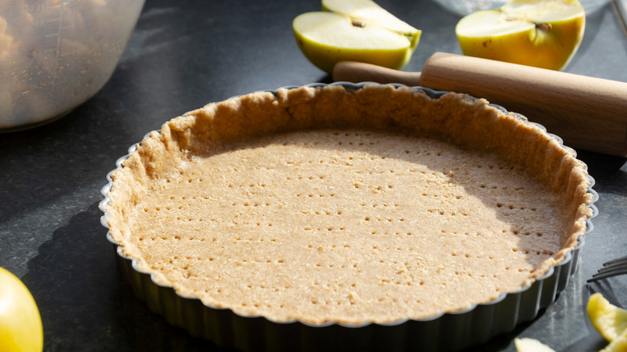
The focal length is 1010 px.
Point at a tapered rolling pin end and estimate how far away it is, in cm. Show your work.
Location: (372, 74)
Opposite edges: (333, 70), (420, 79)
Span in pixels = √((420 − 333)² + (79 − 70)²) = 87 px
True span ≈ 5.4 cm
Depth = focal length × true span ÷ span in pixels = 1010 × 5.4 ÷ 87 = 62.7 cm
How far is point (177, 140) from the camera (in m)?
0.569
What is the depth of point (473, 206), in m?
0.539
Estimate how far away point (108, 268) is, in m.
0.522
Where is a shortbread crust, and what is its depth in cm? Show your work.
Location: (348, 206)
Opposite edges: (111, 206), (589, 202)
Span in pixels = √((589 − 111)² + (206 − 202)²) = 478 px
True span ≈ 25.4 cm
Depth = focal length × true span ÷ span in pixels = 1010 × 25.4 ÷ 478 = 53.7 cm
